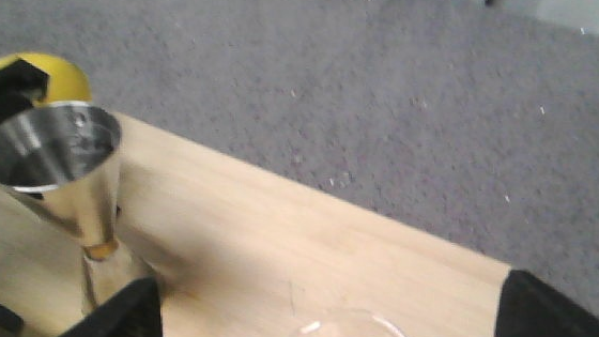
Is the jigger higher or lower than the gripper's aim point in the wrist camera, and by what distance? up 0.8 centimeters
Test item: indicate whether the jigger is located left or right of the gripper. left
